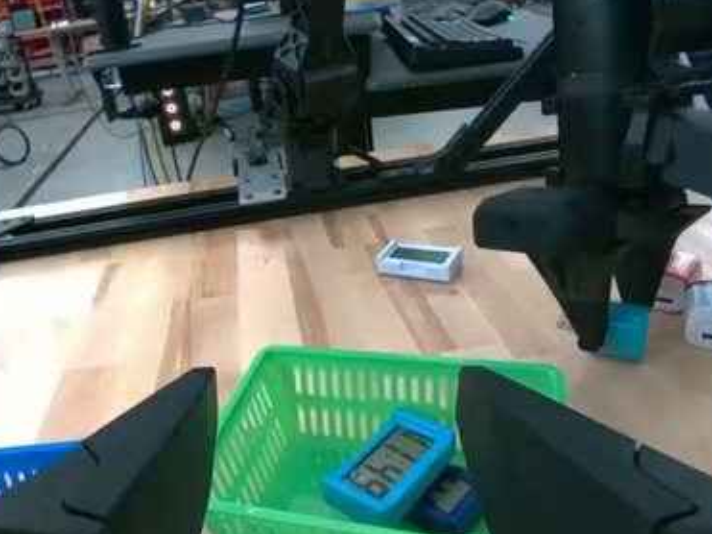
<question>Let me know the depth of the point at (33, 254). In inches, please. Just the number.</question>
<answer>24.3</answer>
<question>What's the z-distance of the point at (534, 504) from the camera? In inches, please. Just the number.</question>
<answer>3.3</answer>
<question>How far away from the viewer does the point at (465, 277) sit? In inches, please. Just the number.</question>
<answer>19.8</answer>
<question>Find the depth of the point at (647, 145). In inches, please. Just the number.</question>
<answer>12.7</answer>
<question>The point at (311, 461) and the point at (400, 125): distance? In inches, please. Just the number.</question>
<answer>27.9</answer>
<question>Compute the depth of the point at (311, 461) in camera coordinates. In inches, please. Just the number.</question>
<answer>13.0</answer>
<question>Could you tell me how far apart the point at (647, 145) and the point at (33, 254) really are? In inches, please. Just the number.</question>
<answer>22.2</answer>
